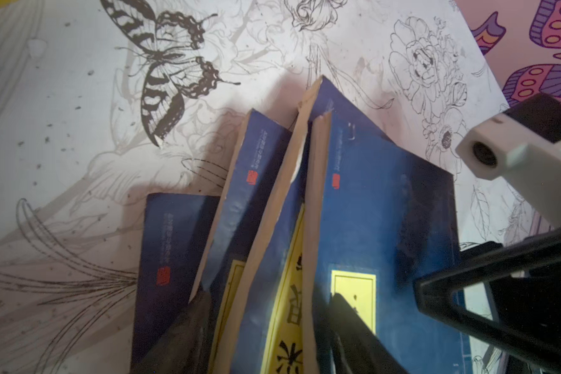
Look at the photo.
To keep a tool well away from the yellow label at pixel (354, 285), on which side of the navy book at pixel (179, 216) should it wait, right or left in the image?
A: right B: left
B
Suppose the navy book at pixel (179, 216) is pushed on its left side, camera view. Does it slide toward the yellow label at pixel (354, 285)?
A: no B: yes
B
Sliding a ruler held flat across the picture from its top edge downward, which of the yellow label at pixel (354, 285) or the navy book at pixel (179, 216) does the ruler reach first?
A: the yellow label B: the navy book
B
